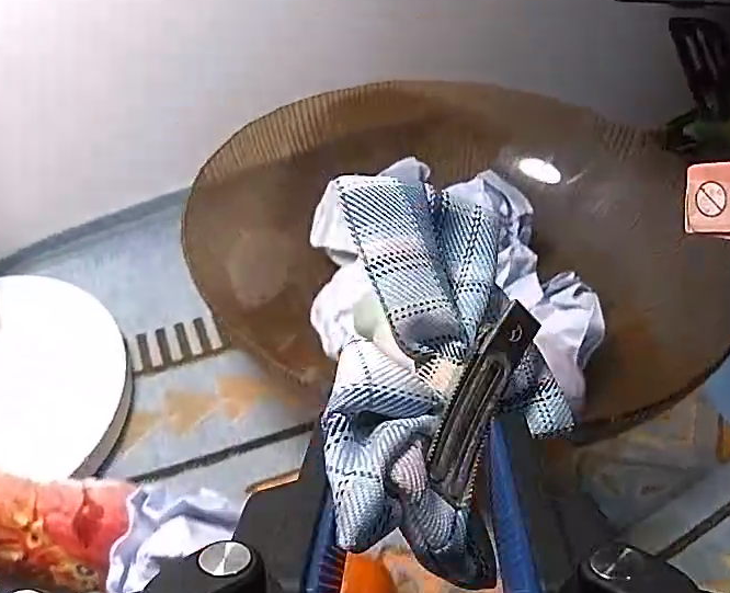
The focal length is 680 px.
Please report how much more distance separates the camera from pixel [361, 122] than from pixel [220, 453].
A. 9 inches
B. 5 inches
B.

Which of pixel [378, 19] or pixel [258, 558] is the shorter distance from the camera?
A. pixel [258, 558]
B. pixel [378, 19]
A.

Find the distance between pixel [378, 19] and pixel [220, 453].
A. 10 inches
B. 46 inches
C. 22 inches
A.

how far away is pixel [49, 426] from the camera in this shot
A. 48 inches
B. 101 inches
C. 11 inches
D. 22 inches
C.

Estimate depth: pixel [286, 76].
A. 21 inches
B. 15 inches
B.

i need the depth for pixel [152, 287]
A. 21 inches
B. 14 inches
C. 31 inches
B.

